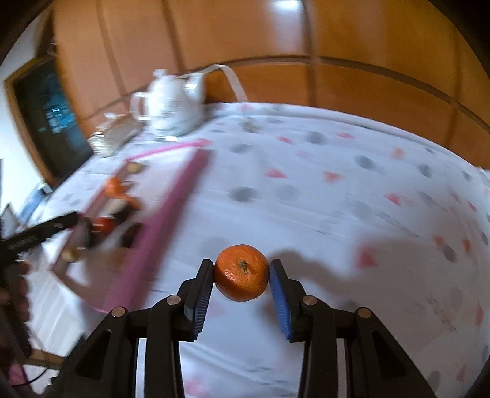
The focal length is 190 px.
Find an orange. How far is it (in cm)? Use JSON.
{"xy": [240, 267], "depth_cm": 11.1}
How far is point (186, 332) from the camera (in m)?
0.063
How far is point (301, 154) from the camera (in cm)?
29.3
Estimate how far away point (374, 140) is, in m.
0.298
